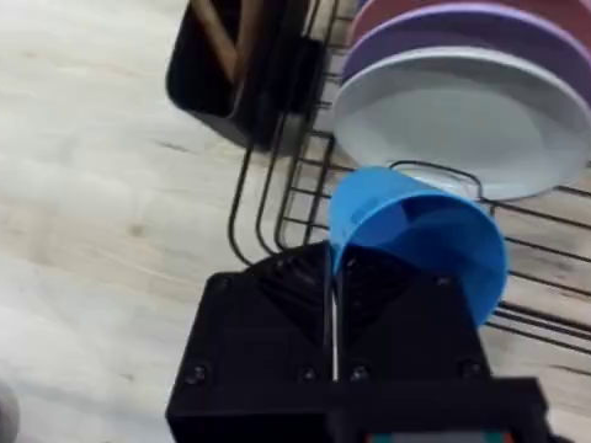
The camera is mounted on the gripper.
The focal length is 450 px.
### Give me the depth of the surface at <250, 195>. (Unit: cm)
Approximately 42 cm.

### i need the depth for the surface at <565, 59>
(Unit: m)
I'd estimate 0.24 m.

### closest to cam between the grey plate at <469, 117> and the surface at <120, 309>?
That's the grey plate at <469, 117>.

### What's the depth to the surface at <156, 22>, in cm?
Maybe 45 cm.

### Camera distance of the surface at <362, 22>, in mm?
I'd say 298 mm.

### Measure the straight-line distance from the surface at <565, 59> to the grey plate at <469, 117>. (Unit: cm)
Looks like 7 cm.

